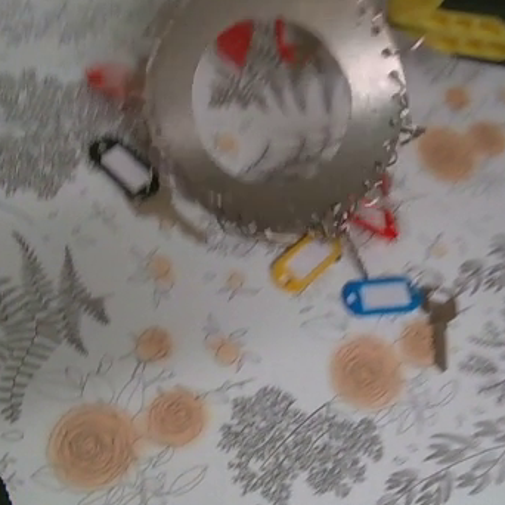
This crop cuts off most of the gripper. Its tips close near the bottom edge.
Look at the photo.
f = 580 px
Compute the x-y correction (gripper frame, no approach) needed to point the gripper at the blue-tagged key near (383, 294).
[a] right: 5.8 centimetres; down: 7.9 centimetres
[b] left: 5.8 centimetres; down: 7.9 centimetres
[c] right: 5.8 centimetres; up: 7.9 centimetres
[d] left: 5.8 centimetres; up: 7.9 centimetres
[a]

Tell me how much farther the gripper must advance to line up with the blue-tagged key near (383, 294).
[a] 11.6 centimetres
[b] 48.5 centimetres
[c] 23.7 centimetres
[c]

